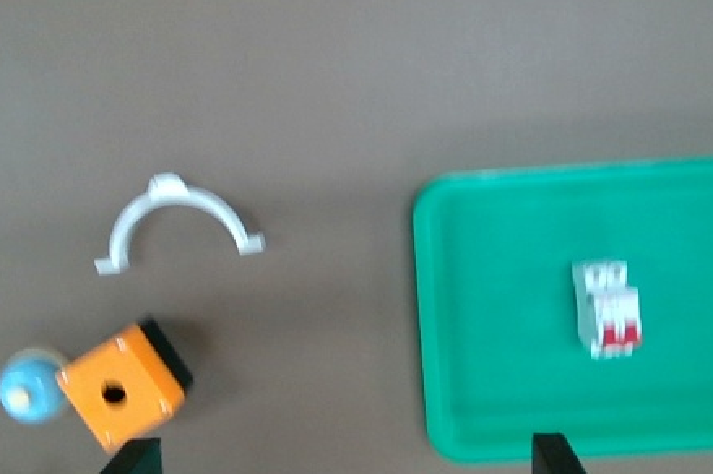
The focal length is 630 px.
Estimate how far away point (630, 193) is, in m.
0.56
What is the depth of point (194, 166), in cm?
56.2
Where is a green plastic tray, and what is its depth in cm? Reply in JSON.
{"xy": [707, 231], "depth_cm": 55.9}
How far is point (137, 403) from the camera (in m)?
0.53
